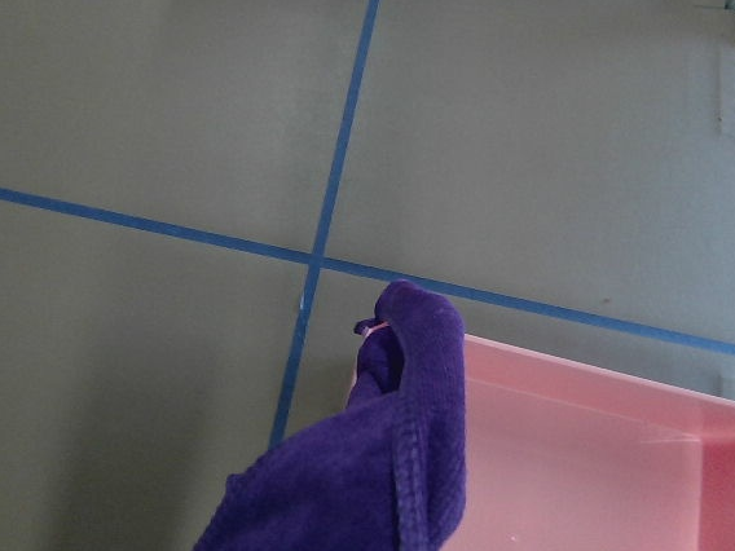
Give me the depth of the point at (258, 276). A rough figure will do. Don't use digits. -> nineteen inches
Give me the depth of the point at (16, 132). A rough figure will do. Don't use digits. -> nineteen inches
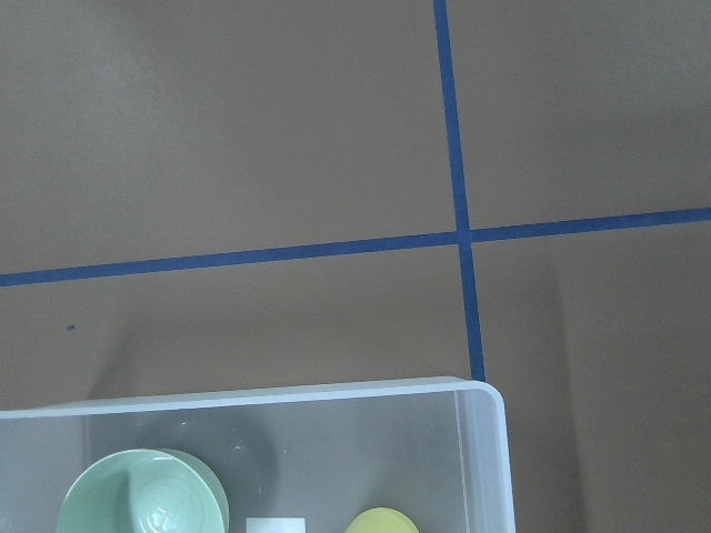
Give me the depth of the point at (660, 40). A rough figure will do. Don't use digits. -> sixteen inches
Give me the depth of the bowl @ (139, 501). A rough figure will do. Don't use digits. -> sixteen inches
